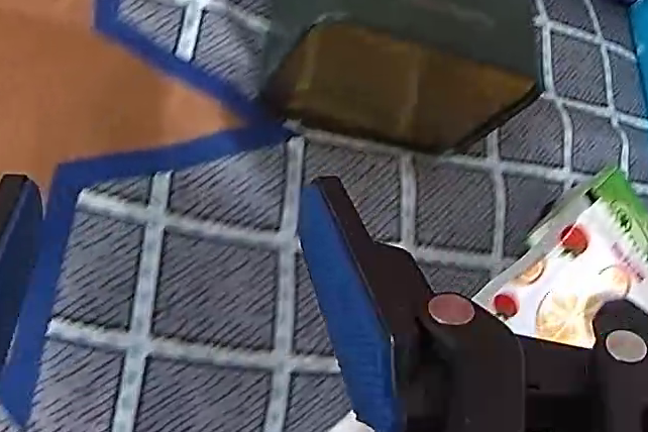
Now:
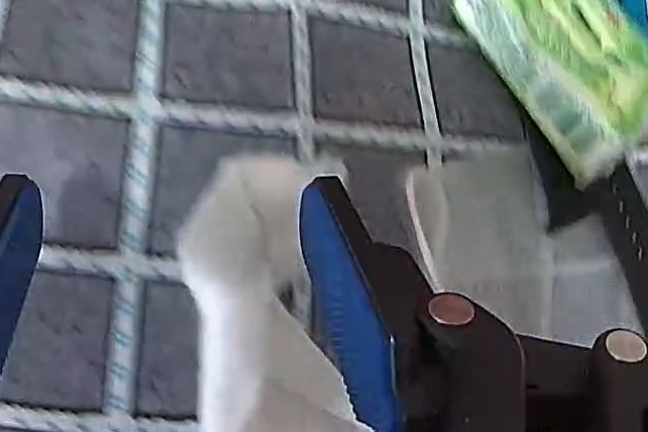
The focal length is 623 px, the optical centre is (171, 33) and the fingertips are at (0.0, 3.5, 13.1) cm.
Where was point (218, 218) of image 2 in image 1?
out of view
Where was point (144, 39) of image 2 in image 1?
[280, 294]
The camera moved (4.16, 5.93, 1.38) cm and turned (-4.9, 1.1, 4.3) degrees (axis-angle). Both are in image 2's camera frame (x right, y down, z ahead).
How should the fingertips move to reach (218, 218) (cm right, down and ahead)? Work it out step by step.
In image 1: out of view, so can't triangulate
Depth ~ 13.7 cm
Right of the camera = (x - centre x) * depth / focal length = (218 - 171) * 13.7 / 623 = 1.0 cm
Down from the camera = (y - centre y) * depth / focal length = (218 - 33) * 13.7 / 623 = 4.1 cm
Offset = (right, down, depth) - fingertips = (1.0, 4.1, 13.7) - (0.0, 3.5, 13.1) = (1.0, 0.6, 0.6) cm
Between the fingers? yes
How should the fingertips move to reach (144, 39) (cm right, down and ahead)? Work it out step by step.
In image 1: (280, 294)
Lens distortion: too large to triangulate
Depth ~ 16.6 cm
Right of the camera = (x - centre x) * depth / focal length = (144 - 171) * 16.6 / 623 = -0.7 cm
Down from the camera = (y - centre y) * depth / focal length = (39 - 33) * 16.6 / 623 = 0.2 cm
Offset = (right, down, depth) - fingertips = (-0.7, 0.2, 16.6) - (0.0, 3.5, 13.1) = (-0.7, -3.3, 3.5) cm
Between the fingers? no
